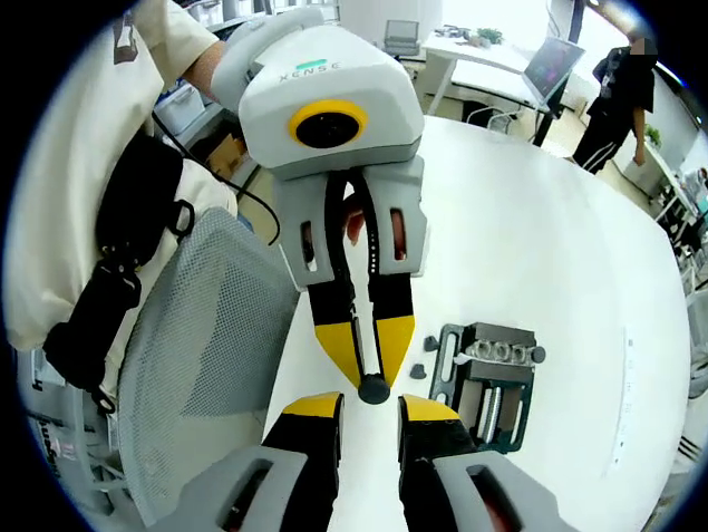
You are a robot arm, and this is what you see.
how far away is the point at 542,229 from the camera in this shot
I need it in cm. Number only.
31.1
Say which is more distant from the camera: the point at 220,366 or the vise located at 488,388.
point at 220,366
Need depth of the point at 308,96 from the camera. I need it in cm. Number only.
5.8
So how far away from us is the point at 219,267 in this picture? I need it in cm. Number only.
24.0
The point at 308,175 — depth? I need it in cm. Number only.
11.9
